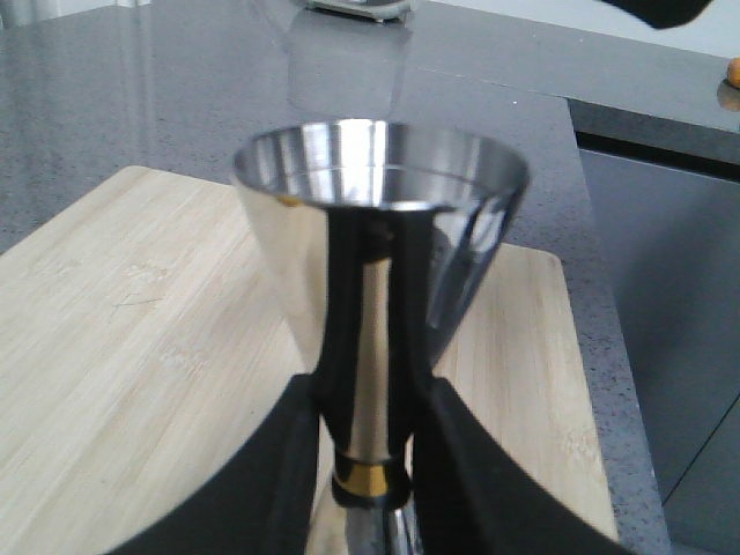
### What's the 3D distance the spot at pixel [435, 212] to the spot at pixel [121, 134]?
around 43.4 cm

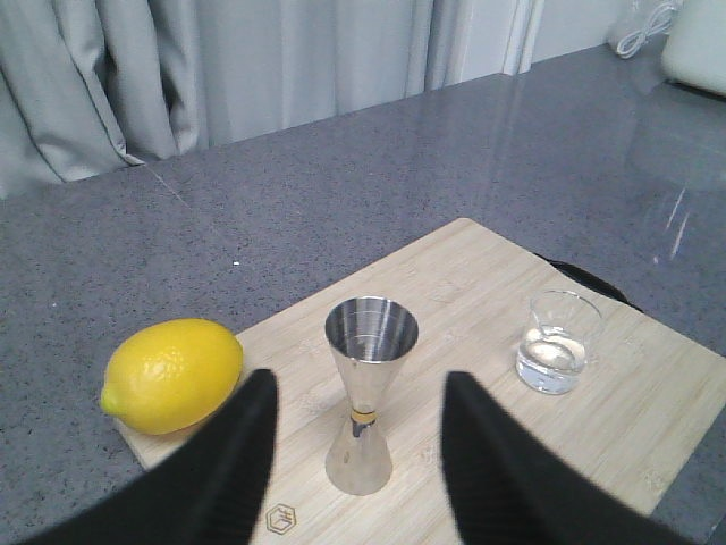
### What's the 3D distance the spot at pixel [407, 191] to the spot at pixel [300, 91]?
around 22.7 cm

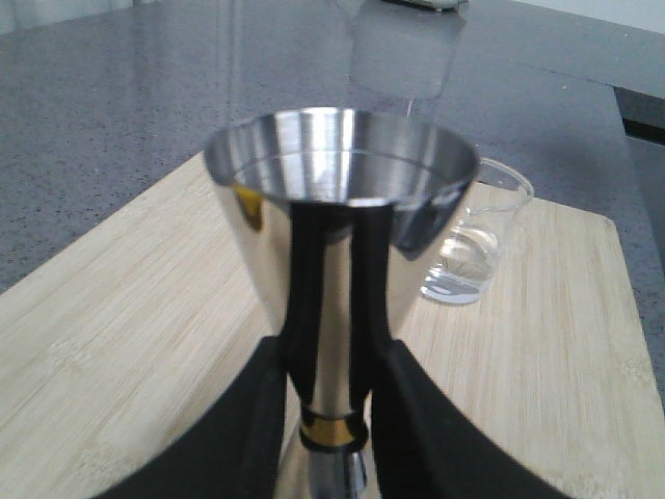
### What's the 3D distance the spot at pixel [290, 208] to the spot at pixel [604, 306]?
around 25.2 cm

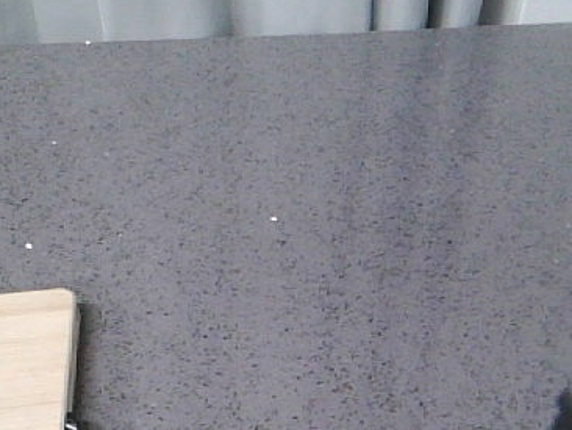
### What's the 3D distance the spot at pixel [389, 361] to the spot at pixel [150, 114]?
around 28.5 cm

